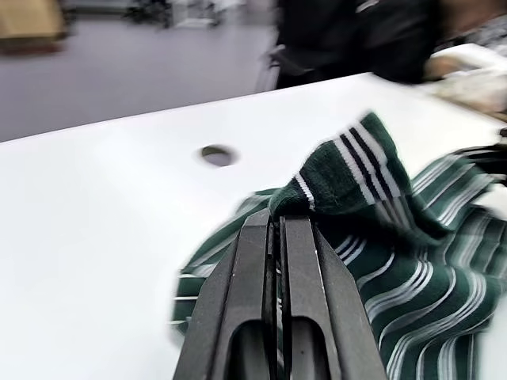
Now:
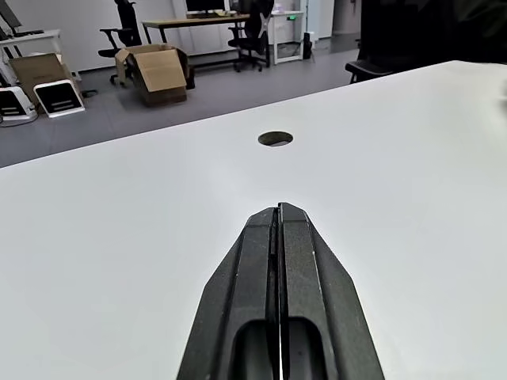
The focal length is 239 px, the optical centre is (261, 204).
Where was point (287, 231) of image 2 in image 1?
on the gripper
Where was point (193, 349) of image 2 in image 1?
on the gripper
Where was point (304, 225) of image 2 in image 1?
on the gripper
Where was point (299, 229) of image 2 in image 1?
on the gripper
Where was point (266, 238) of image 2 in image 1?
on the gripper
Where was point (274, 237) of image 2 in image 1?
on the gripper
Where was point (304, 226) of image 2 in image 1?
on the gripper
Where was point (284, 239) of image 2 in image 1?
on the gripper
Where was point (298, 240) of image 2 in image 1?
on the gripper
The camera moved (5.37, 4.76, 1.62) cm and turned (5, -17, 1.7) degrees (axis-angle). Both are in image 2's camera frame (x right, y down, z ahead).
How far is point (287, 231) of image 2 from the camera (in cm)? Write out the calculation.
Same point in image 1: it moves with the camera, so can't triangulate
Estimated depth ≈ 7.4 cm
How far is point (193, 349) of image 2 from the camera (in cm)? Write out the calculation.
Same point in image 1: it moves with the camera, so can't triangulate
Estimated depth ≈ 5.2 cm
